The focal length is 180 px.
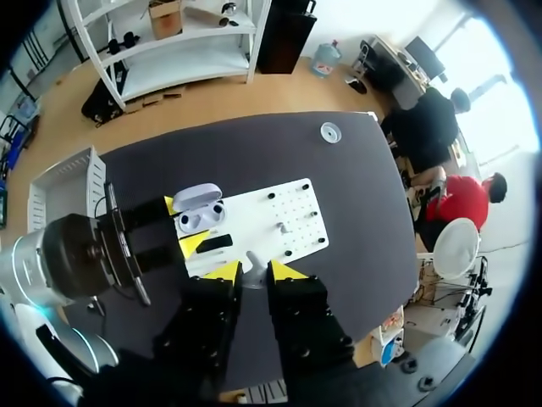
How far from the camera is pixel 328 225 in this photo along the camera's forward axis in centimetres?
38.2

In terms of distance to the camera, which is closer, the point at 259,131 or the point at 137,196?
the point at 137,196

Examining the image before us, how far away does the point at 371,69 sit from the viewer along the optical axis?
1.309 meters

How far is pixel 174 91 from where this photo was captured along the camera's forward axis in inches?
46.10

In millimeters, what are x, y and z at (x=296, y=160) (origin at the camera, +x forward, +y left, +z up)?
(403, -84, 86)

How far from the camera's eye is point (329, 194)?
1.313ft

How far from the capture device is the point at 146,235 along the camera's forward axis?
1.004 feet

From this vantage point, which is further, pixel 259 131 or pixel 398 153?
pixel 398 153

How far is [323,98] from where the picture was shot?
4.838ft

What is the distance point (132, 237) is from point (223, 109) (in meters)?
1.214

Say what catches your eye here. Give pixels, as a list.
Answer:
- earbud (251,257)

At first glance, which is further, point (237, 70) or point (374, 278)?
point (237, 70)

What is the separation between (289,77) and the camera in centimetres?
146.0

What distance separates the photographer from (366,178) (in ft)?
1.431

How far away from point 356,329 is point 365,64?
2.241 metres

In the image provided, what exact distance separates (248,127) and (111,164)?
35.4 centimetres

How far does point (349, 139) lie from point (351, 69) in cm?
230.7

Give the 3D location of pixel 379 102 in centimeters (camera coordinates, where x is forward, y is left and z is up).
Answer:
(172.1, -157.2, 126.0)
